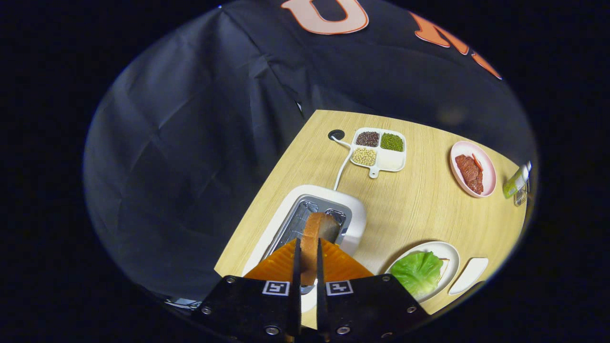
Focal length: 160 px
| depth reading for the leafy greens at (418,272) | 19.6 cm |
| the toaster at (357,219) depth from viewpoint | 17.8 cm |
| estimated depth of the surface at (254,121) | 74.6 cm |
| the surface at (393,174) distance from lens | 36.5 cm |
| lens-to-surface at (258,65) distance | 54.1 cm |
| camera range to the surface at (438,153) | 34.3 cm |
